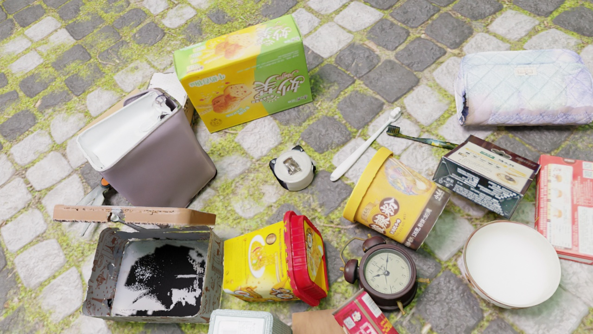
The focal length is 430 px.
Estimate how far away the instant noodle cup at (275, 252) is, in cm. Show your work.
Edge pixels: (224, 258), (326, 258)
Physical span: about 14.3 cm
Apparent span = 326 - 224 = 102 px
Depth = focal length * physical span / apparent span = 430 * 14.3 / 102 = 60.3 cm
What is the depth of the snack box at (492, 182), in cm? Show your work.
Edge pixels: (444, 155), (525, 193)
Physical span: about 12.9 cm
Apparent span = sqrt((525 - 444)^2 + (193 - 155)^2) = 89 px
Depth = focal length * physical span / apparent span = 430 * 12.9 / 89 = 62.3 cm
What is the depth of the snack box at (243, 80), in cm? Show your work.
Edge pixels: (181, 85), (304, 46)
Physical span: about 22.4 cm
Apparent span = sqrt((304 - 181)^2 + (85 - 46)^2) = 129 px
Depth = focal length * physical span / apparent span = 430 * 22.4 / 129 = 74.7 cm
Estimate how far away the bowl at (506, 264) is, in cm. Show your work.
Edge pixels: (463, 264), (560, 264)
Physical span: about 12.7 cm
Apparent span = 560 - 463 = 97 px
Depth = focal length * physical span / apparent span = 430 * 12.7 / 97 = 56.3 cm
